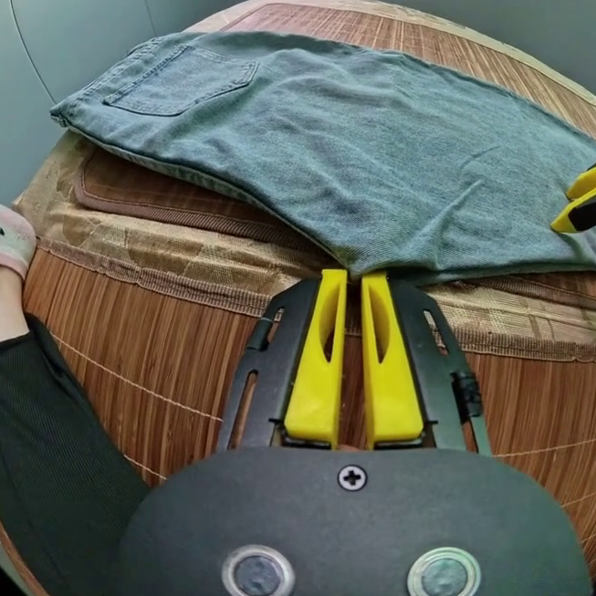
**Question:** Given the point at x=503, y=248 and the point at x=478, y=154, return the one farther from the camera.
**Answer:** The point at x=478, y=154

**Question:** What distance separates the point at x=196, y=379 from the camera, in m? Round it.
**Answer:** About 0.17 m

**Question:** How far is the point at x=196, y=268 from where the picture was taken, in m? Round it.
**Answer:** About 0.18 m

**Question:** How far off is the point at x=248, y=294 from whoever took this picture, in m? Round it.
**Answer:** About 0.17 m

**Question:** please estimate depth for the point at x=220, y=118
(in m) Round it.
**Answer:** About 0.21 m

